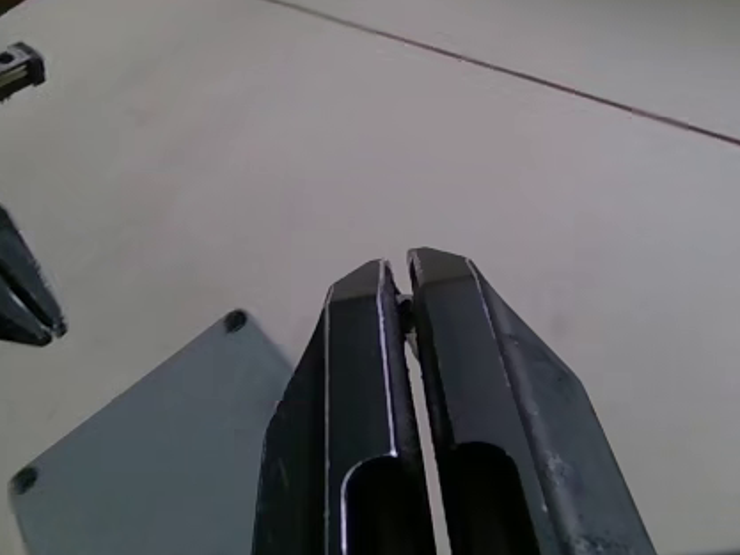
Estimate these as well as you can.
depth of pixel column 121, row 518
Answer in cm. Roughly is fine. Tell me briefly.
16 centimetres, roughly.
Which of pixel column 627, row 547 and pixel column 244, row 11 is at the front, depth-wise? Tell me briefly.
Should be pixel column 627, row 547.
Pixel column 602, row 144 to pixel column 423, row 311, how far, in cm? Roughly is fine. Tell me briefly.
They're about 22 centimetres apart.
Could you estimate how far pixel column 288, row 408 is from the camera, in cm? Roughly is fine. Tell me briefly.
Its depth is about 7 centimetres.
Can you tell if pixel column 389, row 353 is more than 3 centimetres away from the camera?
Yes.
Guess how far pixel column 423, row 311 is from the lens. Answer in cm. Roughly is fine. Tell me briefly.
That's 8 centimetres.
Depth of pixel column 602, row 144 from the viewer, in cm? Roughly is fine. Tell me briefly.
27 centimetres.
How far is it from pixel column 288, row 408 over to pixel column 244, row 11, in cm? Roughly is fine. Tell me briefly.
I'd say 44 centimetres.
